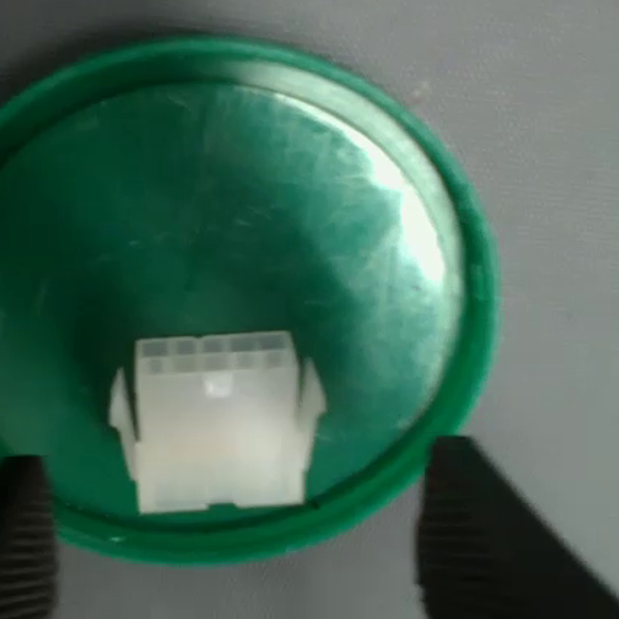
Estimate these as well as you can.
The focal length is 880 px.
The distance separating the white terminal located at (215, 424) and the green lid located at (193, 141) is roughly 40 millimetres.
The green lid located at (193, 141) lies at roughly 122 millimetres from the camera.
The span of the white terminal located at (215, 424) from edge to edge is 30 millimetres.
